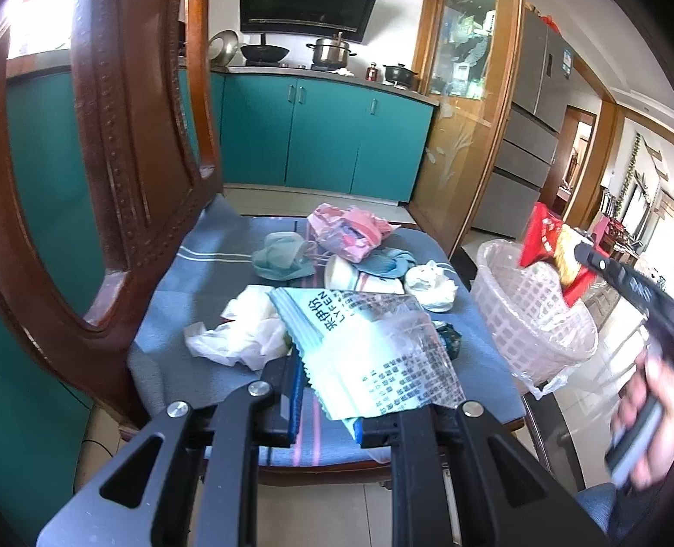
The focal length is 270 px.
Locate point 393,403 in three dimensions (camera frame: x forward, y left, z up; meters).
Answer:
(0.073, -0.018, -0.040)

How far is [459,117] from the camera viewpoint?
3.776 ft

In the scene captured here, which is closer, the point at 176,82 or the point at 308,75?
the point at 176,82

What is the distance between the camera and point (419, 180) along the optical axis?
1.64 m

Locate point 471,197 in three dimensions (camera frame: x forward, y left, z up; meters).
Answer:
(1.103, -0.638, 0.355)

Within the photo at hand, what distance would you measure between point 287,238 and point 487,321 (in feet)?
1.00

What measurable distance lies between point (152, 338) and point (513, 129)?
1980 mm

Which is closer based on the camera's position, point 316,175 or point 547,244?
point 547,244

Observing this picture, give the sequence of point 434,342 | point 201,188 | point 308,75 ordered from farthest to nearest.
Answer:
point 308,75 → point 201,188 → point 434,342

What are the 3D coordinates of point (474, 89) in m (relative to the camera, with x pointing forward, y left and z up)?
(1.000, -0.735, 0.954)

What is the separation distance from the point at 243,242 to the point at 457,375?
1.137 feet

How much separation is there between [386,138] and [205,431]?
1.67m

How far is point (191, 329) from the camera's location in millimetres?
213

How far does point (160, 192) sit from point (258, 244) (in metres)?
0.18

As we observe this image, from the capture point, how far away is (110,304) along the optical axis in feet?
0.47

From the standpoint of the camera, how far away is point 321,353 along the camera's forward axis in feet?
0.29

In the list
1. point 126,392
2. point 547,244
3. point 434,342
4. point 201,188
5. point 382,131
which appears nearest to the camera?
point 434,342

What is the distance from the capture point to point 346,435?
0.19 metres

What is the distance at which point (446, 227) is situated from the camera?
133.2 centimetres

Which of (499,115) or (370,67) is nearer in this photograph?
(499,115)

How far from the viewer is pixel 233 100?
3.871 feet

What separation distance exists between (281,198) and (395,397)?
1.57 metres

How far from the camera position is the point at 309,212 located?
1.45 m
